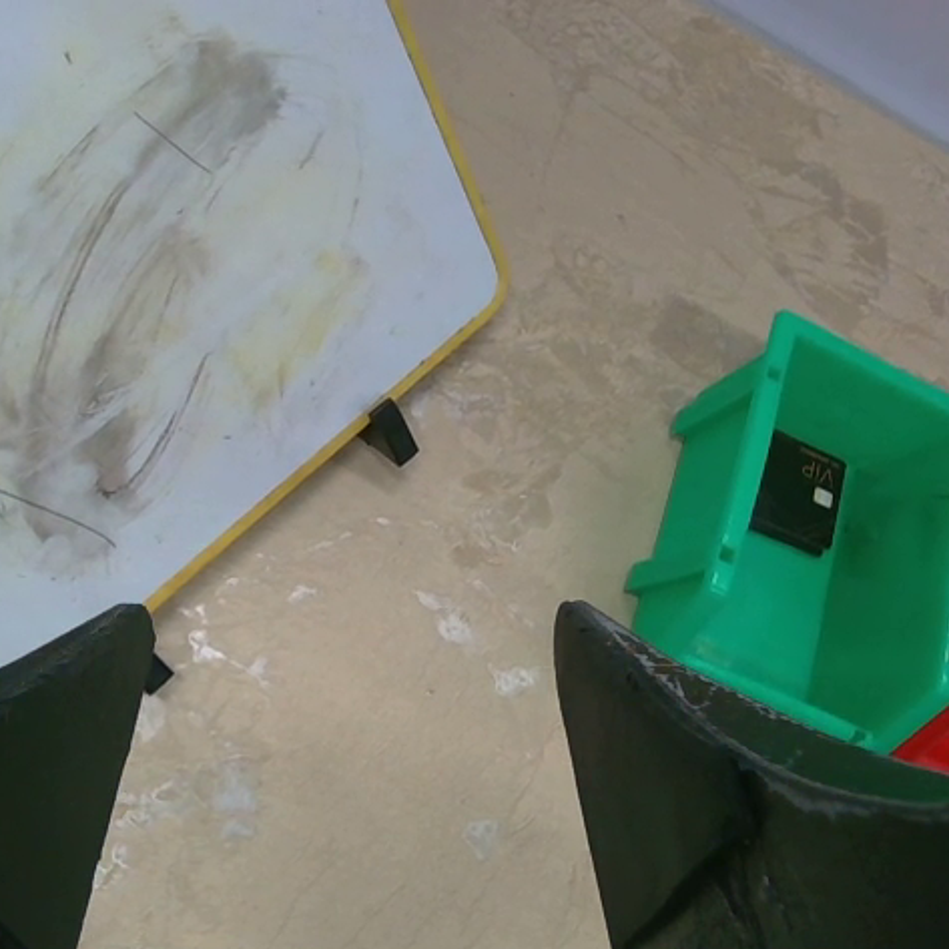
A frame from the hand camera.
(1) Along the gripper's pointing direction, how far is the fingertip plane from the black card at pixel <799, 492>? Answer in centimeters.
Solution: Around 19.6 cm.
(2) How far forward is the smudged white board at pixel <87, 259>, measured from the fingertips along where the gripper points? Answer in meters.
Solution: Around 0.163 m.
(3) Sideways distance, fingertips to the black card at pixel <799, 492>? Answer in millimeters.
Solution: 228 mm right.
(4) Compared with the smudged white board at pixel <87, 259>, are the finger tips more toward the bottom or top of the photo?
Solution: Bottom.
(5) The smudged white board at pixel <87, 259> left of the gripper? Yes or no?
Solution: Yes.
